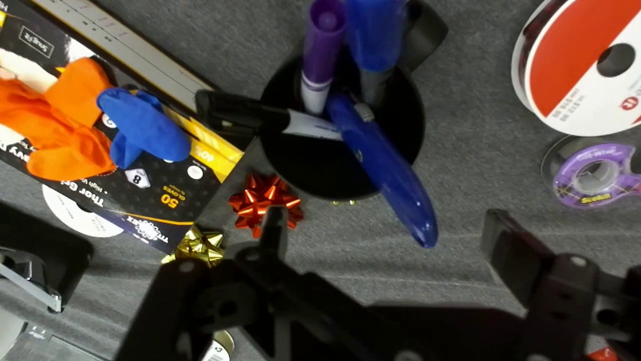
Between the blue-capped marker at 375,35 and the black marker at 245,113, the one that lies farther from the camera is the black marker.
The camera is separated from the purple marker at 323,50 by 5.0 inches.
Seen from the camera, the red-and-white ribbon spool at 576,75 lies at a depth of 8.8 inches.
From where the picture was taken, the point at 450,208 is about 12.6 inches away.
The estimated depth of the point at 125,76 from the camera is 9.1 inches.
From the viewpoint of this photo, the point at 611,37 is 8.3 inches away.
